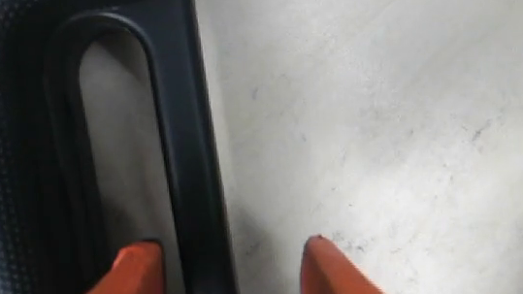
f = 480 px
In the wrist view, how should the gripper be shifted to sit in line with the handle bar near (183, 122)? Answer in cm. Use a full sentence.

Aligning the claw with the handle bar near (183, 122) in the tool frame takes 1.3 cm to the left and 3.7 cm up.

How far in the gripper's pointing direction does the handle bar near (183, 122) lie beyond the fingertips? Answer in cm. Use a full sentence.

In the pointing direction, the distance still to close between the jaws and the handle bar near (183, 122) is 1.0 cm.

